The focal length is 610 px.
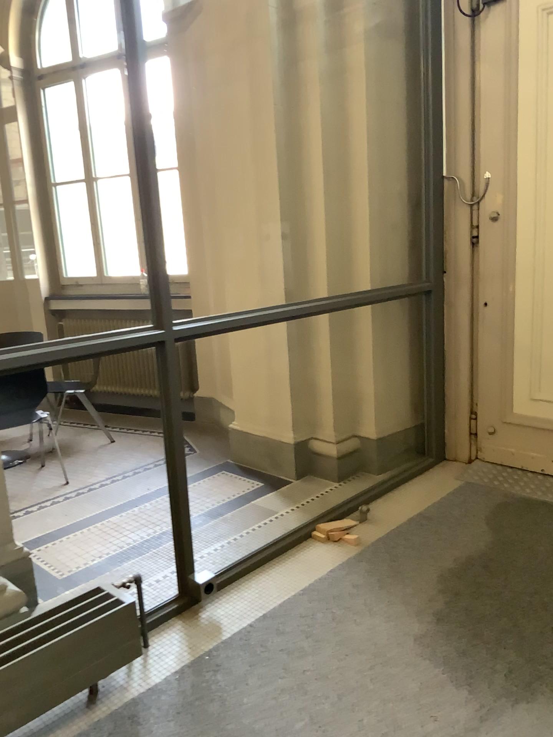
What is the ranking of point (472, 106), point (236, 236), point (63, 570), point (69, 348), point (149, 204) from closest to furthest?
point (69, 348) < point (149, 204) < point (63, 570) < point (472, 106) < point (236, 236)

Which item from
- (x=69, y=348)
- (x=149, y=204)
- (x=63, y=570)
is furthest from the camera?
(x=63, y=570)

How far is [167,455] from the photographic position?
2404mm

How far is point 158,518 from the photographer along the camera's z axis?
3.39 metres

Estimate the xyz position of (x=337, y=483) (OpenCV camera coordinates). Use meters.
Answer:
(0.36, 0.70, 3.69)

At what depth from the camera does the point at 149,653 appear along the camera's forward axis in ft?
7.36

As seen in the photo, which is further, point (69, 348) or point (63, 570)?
point (63, 570)

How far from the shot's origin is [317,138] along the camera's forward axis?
354 centimetres

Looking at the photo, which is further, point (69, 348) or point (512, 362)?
point (512, 362)

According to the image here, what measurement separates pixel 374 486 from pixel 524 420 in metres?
0.96

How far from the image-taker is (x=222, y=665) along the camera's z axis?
216 centimetres

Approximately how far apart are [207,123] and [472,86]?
1.88 m

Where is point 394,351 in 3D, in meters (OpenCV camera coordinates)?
(0.74, -0.10, 3.90)

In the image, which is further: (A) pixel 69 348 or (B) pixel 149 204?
(B) pixel 149 204

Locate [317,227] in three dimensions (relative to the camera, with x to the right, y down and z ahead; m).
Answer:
(0.23, -0.81, 3.59)

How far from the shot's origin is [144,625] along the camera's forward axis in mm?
2340

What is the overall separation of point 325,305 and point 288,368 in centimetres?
83

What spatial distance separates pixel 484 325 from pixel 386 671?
2.23 metres

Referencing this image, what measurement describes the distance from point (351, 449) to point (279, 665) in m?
1.80

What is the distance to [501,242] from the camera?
3506mm

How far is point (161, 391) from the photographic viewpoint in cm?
240

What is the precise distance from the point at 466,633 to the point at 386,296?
1813mm

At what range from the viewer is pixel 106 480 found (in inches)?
156
